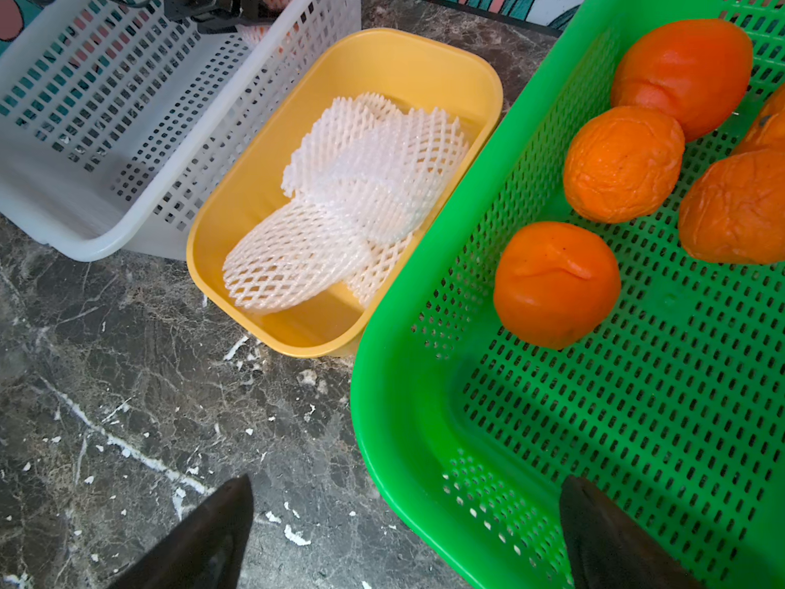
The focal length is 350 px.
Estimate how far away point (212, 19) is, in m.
0.261
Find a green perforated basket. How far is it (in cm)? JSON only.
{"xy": [722, 407], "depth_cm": 21.6}
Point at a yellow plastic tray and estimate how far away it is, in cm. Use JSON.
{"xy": [423, 73], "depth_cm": 28.5}
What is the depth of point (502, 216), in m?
0.213
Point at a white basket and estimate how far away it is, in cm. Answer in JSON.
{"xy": [113, 114], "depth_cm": 37.8}
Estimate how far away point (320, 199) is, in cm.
23.5
